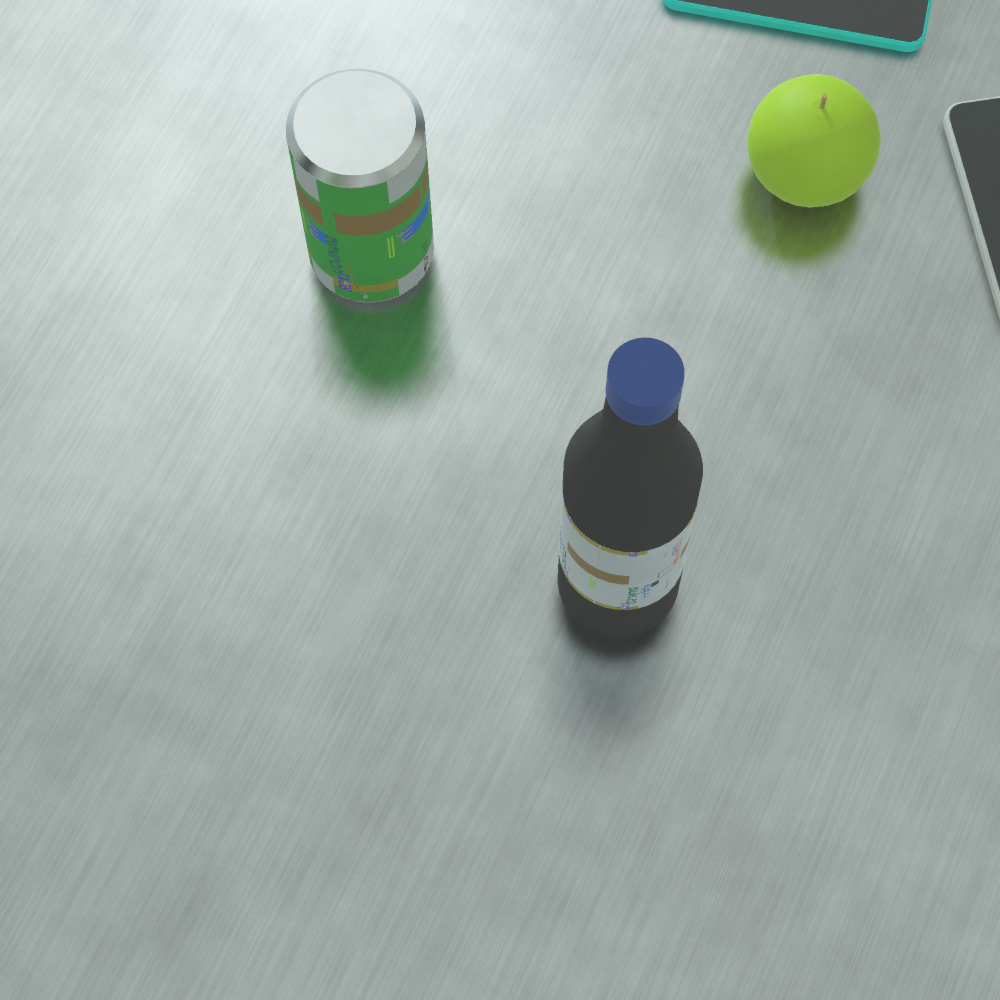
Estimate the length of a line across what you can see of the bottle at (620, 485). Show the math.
True size: about 5.8 cm
Endpoints: (562, 482), (699, 491)
Size in pixels = sqrt((699 - 562)^2 + (491 - 482)^2) = 137 px
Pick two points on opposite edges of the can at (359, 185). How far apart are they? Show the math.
True size: about 6.4 cm
Endpoints: (298, 197), (428, 173)
Size in pixels = sqrt((428 - 298)^2 + (197 - 173)^2) = 132 px
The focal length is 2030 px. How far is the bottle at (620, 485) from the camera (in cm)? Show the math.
Distance = focal length * true size / size in pixels = 2030 * 5.8 / 137 = 85.9 cm
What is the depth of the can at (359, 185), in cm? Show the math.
Distance = focal length * true size / size in pixels = 2030 * 6.4 / 132 = 98.4 cm
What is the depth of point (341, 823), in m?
0.953
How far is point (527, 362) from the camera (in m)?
1.045
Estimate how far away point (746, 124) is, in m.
1.100
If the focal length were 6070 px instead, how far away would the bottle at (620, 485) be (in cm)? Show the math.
Distance = focal length * true size / size in pixels = 6070 * 5.8 / 137 = 257.0 cm
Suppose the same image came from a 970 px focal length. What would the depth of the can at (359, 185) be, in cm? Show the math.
Distance = focal length * true size / size in pixels = 970 * 6.4 / 132 = 47.0 cm
